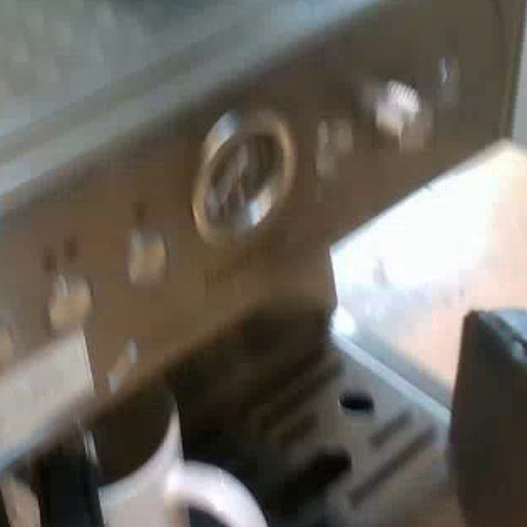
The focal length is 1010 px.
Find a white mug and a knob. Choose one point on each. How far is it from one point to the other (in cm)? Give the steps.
White mug: at (149, 487), depth ≈ 41.1 cm
Knob: at (395, 106), depth ≈ 36.6 cm
Gap in the image plane ≈ 17.5 cm
Depth gap = 41.1 − 36.6 = 4.5 cm
Total distance = √(gap in the image plane² + depth gap²) = √(17.5² + 4.5²) = 18.1 cm
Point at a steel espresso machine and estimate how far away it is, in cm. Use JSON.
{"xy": [30, 122], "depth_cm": 29.5}
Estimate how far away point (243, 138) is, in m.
0.33
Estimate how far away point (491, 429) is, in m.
0.11
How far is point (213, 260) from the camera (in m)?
0.34
